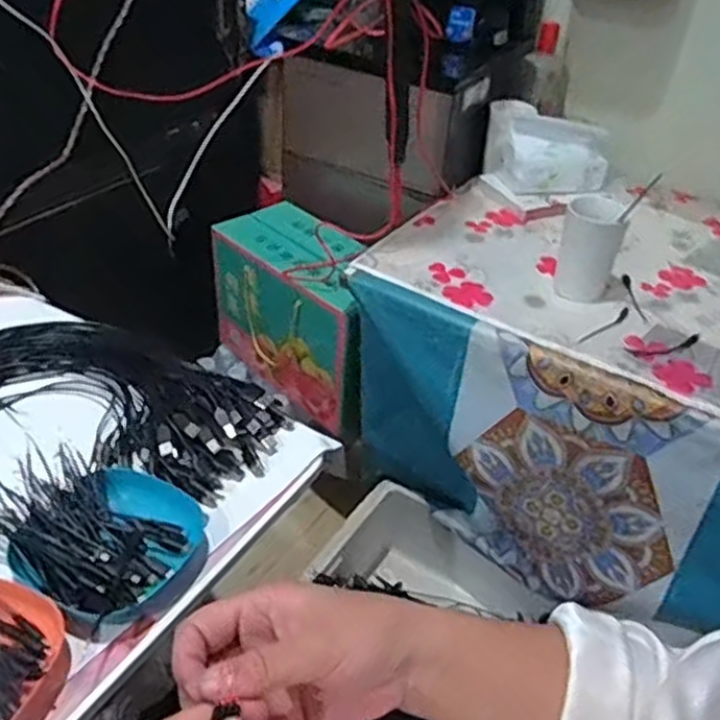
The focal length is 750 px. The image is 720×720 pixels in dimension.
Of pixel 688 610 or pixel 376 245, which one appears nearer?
pixel 688 610

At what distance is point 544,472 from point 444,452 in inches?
6.79

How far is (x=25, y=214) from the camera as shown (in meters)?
1.022

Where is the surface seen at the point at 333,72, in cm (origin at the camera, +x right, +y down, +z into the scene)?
(-4.3, -46.5, 120.8)

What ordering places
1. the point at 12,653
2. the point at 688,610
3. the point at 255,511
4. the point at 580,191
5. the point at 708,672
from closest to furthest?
1. the point at 708,672
2. the point at 12,653
3. the point at 255,511
4. the point at 688,610
5. the point at 580,191

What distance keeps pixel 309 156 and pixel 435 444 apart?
0.583 metres

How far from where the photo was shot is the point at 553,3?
4.072ft

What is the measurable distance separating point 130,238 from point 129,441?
1.676 ft

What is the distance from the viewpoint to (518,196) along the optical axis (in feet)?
4.013

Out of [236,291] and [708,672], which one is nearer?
[708,672]

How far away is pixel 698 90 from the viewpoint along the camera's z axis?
1.241 meters

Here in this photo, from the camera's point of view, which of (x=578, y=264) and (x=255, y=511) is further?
(x=578, y=264)

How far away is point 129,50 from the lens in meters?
1.063

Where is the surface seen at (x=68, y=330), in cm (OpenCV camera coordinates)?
(-34.2, -3.5, 87.7)

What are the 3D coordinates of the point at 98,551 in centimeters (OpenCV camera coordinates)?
(-21.5, 15.8, 61.4)

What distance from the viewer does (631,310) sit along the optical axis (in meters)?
0.971

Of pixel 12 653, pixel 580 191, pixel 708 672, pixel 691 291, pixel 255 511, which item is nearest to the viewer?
pixel 708 672

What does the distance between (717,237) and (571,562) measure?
57.2 cm

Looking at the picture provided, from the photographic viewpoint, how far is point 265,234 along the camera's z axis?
4.023 feet

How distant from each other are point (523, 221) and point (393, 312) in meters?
0.310

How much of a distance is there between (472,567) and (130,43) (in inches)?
36.90

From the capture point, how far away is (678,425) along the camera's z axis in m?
0.824

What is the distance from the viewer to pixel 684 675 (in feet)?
1.314
